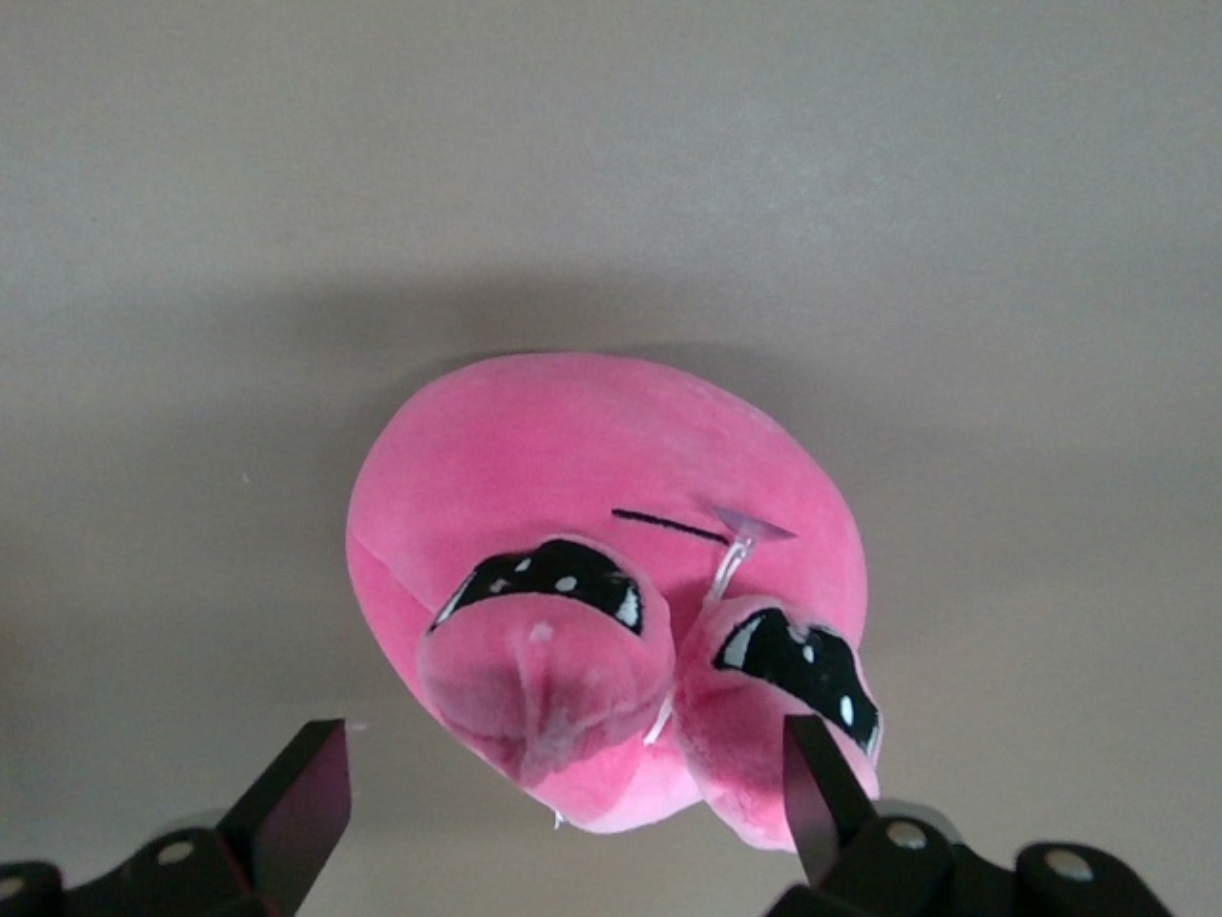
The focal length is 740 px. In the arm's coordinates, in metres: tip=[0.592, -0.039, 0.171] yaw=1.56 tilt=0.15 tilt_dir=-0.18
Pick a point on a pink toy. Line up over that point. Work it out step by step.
Pink toy: at (541, 543)
Spot straight below the gripper: (569, 712)
Error right in the image ≈ -0.011 m
Error up in the image ≈ 0.023 m
Image right, in the arm's axes = (cos(yaw), sin(yaw)) = (cos(1.56), sin(1.56)) = (0.011, 1.000)
Image up, in the arm's axes = (-sin(yaw), cos(yaw)) = (-1.000, 0.011)
Move = error right × image right + error up × image up = -0.011 × (0.011, 1.000) + 0.023 × (-1.000, 0.011) = (-0.023, -0.011) m
New position = tip + move = (0.592, -0.039) + (-0.023, -0.011) = (0.569, -0.050) m
Length of the move = √((-0.023)² + (-0.011)²) = 0.025 m
Lined up already (within 0.02 m)? 0.025 ≥ 0.02, so no
